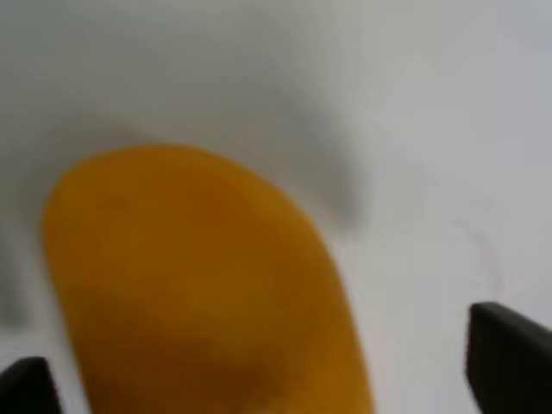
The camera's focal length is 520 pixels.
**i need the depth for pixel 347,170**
Roughly 6.5 in

